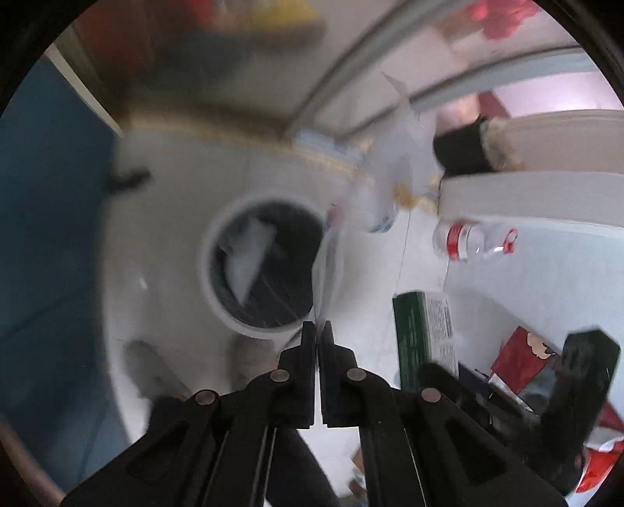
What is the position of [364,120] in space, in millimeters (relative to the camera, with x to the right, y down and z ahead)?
(124, -344, 488)

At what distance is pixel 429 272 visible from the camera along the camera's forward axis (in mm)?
913

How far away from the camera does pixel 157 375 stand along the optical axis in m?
0.535

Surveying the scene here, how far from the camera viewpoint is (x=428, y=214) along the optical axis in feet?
2.849

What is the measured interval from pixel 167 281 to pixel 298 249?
0.359 meters

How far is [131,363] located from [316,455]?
86.0 cm

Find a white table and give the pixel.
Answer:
[546, 281]

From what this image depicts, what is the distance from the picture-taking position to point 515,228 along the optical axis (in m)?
0.574

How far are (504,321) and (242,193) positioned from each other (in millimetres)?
954

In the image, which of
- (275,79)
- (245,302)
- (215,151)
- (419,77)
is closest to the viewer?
(419,77)

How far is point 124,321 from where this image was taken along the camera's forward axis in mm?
500

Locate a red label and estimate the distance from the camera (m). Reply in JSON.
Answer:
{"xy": [454, 241], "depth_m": 0.770}

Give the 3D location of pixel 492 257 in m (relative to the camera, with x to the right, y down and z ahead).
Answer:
(0.656, -0.027, 0.696)

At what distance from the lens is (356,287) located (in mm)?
776

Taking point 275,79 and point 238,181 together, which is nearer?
point 275,79

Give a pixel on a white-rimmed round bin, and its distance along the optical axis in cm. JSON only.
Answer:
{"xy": [207, 273], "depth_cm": 36.0}

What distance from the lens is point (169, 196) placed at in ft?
1.709

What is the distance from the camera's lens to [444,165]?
2.670 feet

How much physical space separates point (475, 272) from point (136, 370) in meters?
1.233

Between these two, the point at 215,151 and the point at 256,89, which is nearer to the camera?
the point at 256,89

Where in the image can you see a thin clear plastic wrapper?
(332, 254)
